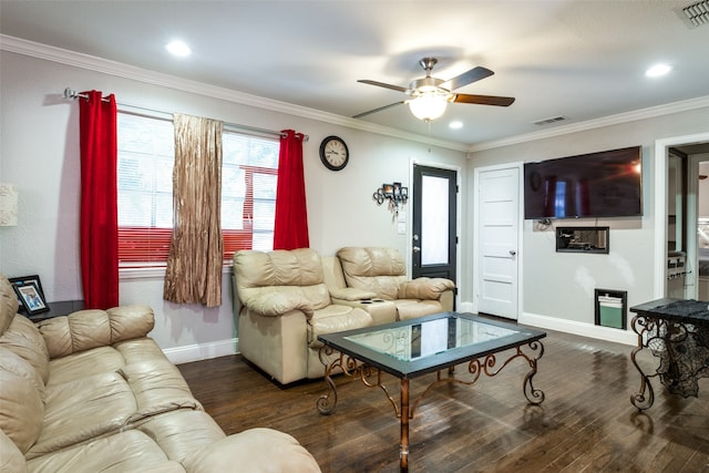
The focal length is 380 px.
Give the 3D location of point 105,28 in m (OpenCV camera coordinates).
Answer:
(-1.67, -1.40, 2.58)

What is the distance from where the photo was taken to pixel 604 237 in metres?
4.54

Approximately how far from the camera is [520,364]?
3.52m

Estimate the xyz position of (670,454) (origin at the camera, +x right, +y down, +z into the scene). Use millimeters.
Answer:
(1752, 1209, 2123)

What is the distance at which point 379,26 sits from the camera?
2494 mm

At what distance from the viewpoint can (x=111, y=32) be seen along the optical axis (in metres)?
2.63

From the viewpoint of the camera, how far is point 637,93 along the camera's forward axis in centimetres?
370

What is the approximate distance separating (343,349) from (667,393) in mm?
2590

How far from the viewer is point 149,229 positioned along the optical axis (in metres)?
3.35

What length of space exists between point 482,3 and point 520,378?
2.80m

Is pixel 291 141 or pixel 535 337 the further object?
pixel 291 141

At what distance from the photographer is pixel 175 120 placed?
11.1 ft

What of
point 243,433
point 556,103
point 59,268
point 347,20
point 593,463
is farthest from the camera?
point 556,103

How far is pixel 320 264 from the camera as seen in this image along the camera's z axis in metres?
3.99

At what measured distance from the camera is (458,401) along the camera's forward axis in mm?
2762

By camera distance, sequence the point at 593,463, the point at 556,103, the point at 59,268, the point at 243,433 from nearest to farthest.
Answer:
the point at 243,433 → the point at 593,463 → the point at 59,268 → the point at 556,103

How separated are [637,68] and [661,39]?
51cm

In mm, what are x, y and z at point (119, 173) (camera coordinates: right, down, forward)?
(-1980, -531, 3223)

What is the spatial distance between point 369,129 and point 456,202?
6.24ft

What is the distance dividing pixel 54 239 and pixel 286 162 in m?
2.08

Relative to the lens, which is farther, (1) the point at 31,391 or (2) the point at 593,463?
(2) the point at 593,463

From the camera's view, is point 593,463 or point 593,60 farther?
point 593,60

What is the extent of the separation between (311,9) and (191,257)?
2276 mm
